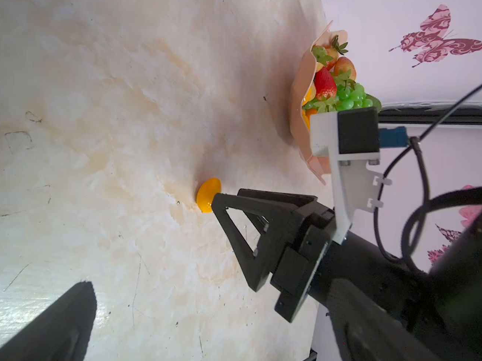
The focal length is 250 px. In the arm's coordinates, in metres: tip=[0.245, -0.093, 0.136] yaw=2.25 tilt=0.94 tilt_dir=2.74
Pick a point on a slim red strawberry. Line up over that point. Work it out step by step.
Slim red strawberry: at (326, 88)
Where the gripper would land: (72, 223)
Error right in the image ≈ 0.365 m
Error up in the image ≈ 0.126 m
Image right, in the arm's axes = (cos(yaw), sin(yaw)) = (cos(2.25), sin(2.25)) = (-0.628, 0.778)
Image up, in the arm's axes = (-sin(yaw), cos(yaw)) = (-0.778, -0.628)
Move = error right × image right + error up × image up = 0.365 × (-0.628, 0.778) + 0.126 × (-0.778, -0.628) = (-0.327, 0.205) m
Target = tip + move = (0.245, -0.093) + (-0.327, 0.205) = (-0.082, 0.112) m
Length of the move = √((-0.327)² + 0.205²) = 0.386 m
Already lined up (within 0.02 m)? 0.386 ≥ 0.02, so no
